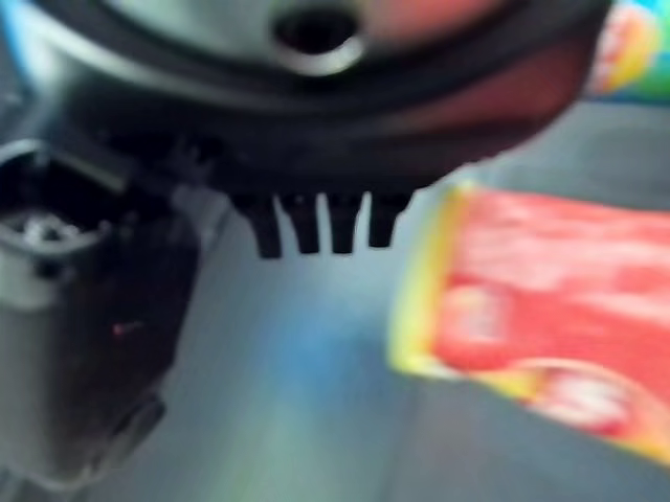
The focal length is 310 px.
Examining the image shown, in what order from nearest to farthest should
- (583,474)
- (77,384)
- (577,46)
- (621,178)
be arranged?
(577,46) → (77,384) → (583,474) → (621,178)

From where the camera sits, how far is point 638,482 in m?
0.15

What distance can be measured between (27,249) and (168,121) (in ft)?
0.10

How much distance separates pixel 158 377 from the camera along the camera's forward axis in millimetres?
98

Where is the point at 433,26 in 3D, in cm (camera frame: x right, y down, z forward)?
(1.4, -3.2, 4.3)

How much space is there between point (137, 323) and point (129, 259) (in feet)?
0.07

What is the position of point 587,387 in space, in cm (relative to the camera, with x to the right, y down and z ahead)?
(10.6, 5.2, 13.0)

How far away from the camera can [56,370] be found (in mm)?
68

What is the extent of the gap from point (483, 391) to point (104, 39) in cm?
21.7

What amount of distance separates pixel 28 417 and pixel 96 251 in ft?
0.17

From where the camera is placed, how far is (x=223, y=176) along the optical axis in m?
0.07

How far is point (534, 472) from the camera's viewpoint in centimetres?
16.8

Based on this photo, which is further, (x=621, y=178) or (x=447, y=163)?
(x=621, y=178)

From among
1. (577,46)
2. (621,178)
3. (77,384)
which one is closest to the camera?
(577,46)

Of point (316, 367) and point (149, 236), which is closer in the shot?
point (149, 236)

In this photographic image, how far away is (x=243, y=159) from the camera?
60 mm

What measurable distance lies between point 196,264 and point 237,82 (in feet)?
0.16

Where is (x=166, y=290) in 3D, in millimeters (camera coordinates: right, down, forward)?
(-39, 7, 74)

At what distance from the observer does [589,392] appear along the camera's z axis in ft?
0.42

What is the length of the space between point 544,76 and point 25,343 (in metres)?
0.10

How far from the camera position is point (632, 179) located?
0.672 ft

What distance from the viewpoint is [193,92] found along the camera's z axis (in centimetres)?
4.8

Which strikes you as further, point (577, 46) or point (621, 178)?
point (621, 178)
